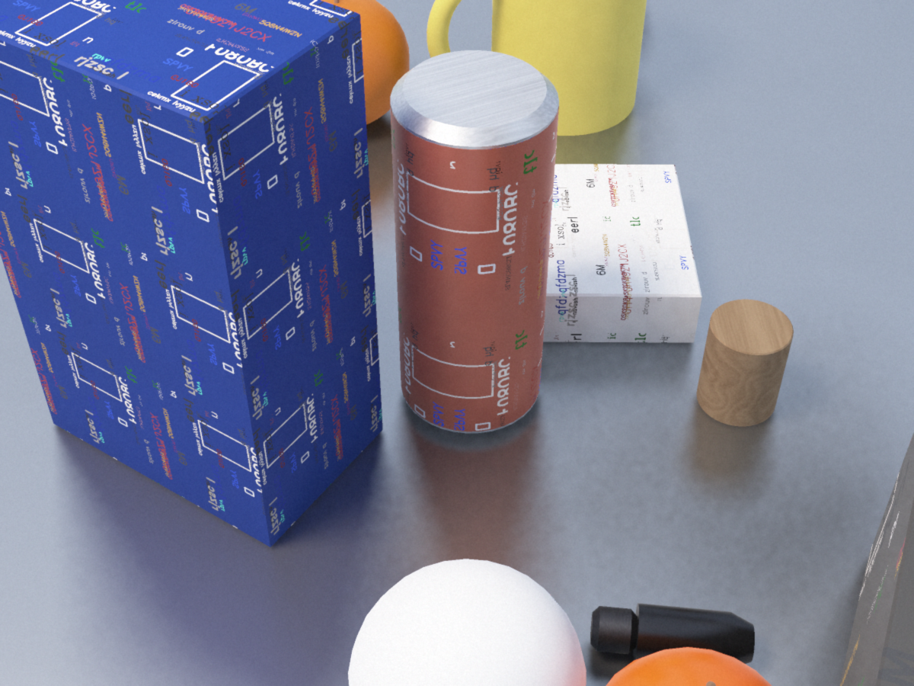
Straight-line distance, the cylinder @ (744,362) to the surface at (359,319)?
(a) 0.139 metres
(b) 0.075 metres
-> a
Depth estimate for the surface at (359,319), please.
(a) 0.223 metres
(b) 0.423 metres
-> b
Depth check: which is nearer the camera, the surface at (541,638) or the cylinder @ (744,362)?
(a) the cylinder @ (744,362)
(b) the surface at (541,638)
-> b
